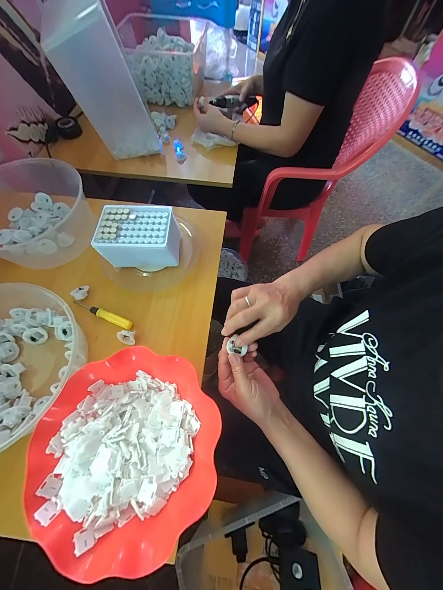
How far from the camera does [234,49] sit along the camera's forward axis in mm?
980

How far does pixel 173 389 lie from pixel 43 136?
2.796 feet

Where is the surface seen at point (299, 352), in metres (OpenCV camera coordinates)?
(0.179, 0.132, 0.496)

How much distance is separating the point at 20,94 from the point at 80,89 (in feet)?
0.87

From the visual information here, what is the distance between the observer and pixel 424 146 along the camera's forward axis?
1.61 meters

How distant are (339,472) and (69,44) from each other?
2.850 feet

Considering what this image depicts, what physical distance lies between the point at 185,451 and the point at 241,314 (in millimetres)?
196

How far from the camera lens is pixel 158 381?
1.085 feet

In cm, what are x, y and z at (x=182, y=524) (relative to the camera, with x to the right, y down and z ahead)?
(-4.3, 25.4, 23.8)

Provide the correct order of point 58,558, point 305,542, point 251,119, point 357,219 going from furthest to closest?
1. point 357,219
2. point 251,119
3. point 305,542
4. point 58,558

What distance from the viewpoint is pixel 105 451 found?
10.72 inches

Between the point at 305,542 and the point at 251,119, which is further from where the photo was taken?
the point at 251,119

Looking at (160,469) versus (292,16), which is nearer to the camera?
(160,469)

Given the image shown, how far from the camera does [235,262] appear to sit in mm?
1039

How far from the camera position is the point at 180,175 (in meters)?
0.76

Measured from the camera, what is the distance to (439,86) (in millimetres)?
1486

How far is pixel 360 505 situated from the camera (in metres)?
0.28

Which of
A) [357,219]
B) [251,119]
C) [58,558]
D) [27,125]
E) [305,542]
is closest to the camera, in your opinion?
[58,558]

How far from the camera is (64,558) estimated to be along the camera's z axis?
223mm

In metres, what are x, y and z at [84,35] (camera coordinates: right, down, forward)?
(-0.253, -0.478, 0.396)

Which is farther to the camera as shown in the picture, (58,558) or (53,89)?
(53,89)

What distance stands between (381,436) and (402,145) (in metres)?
2.14

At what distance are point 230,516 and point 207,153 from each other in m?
1.01
